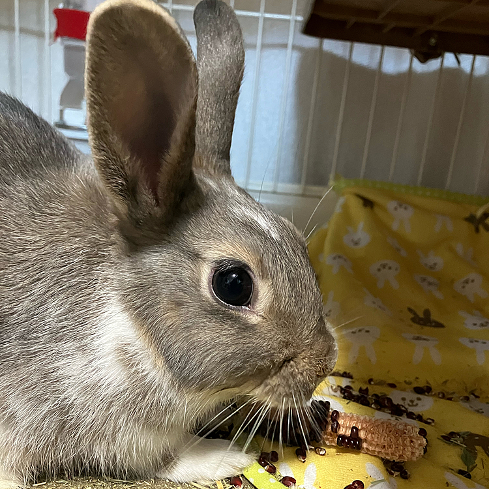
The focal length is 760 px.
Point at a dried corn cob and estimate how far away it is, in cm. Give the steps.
Pixel: (374, 435)
Endpoints: (327, 426), (425, 446)
Size in the image = √((425 − 327)² + (446 − 426)²) = 100 px
Actual size ≈ 5.0 cm
Distance from the camera = focal length × actual size ÷ size in the image = 760 × 5.0 ÷ 100 = 38.0 cm
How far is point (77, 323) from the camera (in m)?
0.35
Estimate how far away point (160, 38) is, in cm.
30.4
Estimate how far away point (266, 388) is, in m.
0.34
